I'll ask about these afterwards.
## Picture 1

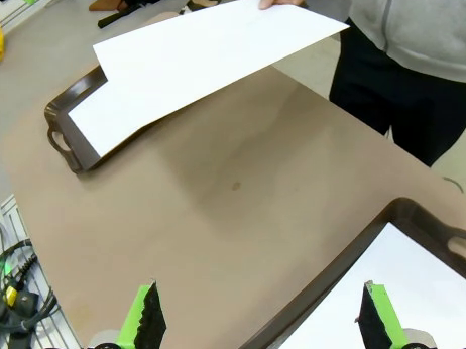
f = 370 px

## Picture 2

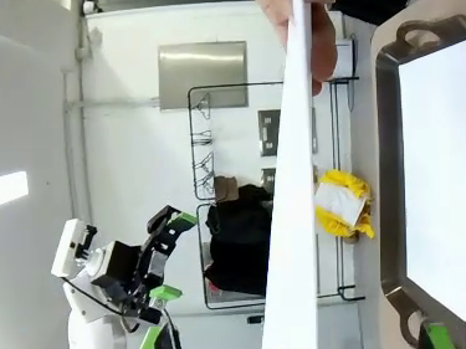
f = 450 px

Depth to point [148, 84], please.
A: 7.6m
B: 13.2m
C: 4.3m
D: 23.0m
C
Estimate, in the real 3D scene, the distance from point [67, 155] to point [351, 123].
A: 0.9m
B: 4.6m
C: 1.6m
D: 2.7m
D
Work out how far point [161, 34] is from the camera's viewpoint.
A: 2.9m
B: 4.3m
B
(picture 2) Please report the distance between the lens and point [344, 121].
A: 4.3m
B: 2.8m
A
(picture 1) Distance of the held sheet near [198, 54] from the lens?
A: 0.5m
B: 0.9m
A
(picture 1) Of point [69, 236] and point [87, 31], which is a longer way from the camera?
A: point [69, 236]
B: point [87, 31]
B
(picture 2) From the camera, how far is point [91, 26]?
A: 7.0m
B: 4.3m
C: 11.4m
B
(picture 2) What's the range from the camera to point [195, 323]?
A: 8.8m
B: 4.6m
B
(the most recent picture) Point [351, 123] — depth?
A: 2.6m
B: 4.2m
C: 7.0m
B
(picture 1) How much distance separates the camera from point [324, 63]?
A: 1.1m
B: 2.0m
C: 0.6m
B
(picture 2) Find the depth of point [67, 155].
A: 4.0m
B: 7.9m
A
